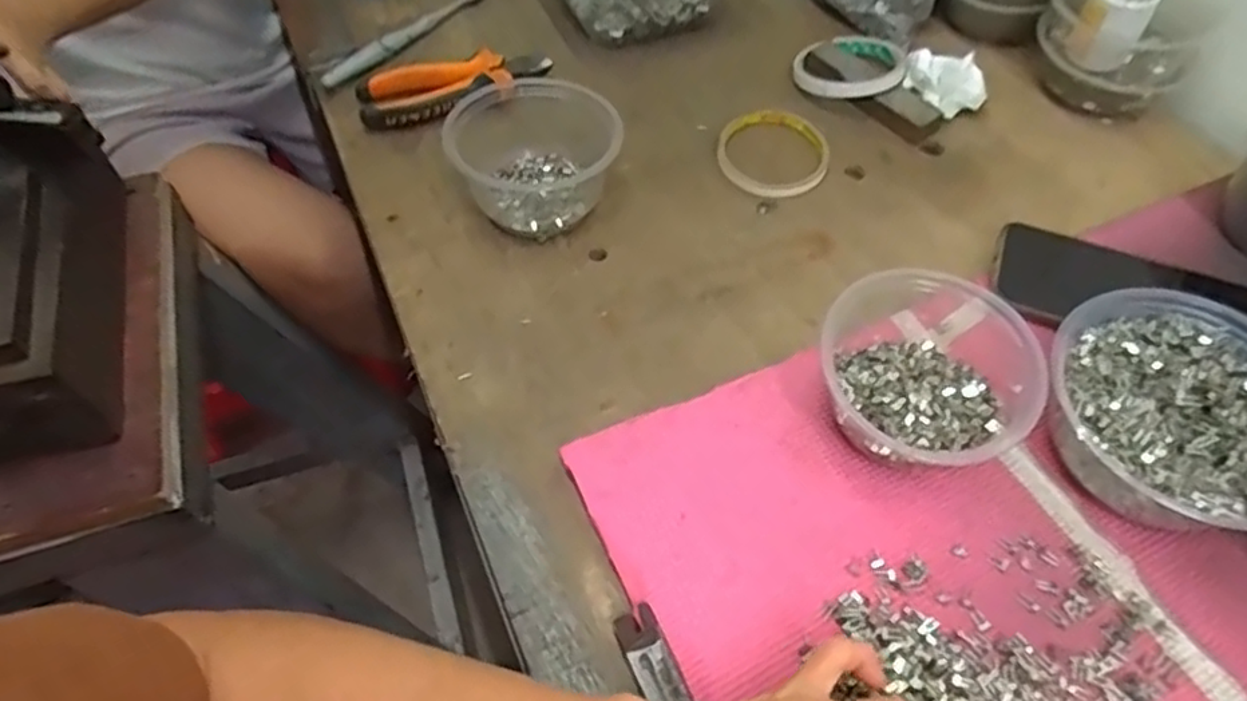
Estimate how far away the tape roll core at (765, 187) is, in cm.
59.3
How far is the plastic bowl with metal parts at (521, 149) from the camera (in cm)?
55.2
